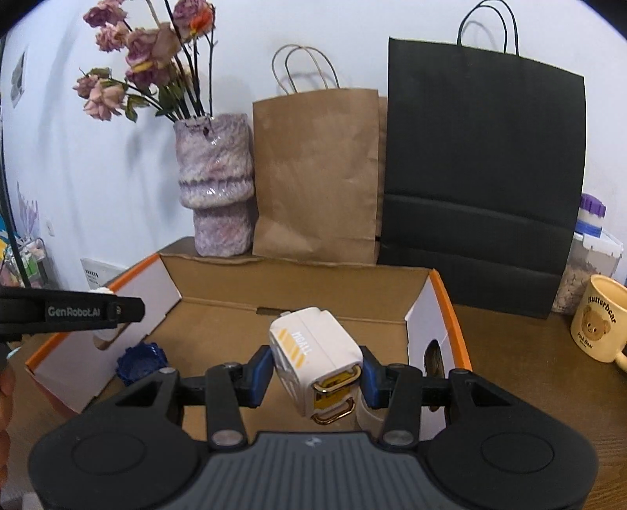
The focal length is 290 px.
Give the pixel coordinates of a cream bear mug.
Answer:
(600, 318)

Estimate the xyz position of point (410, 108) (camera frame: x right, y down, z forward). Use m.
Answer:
(0.110, -0.202, 0.280)

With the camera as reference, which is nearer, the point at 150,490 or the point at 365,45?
the point at 150,490

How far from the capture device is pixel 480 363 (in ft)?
0.85

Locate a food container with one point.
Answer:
(588,267)

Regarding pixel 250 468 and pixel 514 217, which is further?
pixel 514 217

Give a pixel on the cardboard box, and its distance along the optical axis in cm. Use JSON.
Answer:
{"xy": [298, 283], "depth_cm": 32.3}

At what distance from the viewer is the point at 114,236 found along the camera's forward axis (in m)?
0.79

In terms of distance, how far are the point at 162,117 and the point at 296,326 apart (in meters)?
0.66

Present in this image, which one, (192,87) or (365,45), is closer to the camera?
(365,45)

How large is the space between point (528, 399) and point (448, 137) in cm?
29.2

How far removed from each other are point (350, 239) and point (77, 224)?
1.13 m

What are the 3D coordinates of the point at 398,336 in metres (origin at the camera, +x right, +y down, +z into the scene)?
(0.091, 0.057, 0.302)

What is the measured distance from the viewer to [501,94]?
0.743 feet

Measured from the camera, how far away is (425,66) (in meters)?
0.25

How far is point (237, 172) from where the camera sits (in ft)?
1.40

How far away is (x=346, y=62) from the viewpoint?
1.178 feet

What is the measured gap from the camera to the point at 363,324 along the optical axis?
0.32m

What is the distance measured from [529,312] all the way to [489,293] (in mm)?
71

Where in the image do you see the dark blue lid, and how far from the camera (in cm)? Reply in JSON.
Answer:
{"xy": [142, 363], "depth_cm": 24.6}

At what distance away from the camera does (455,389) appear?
7.7 cm
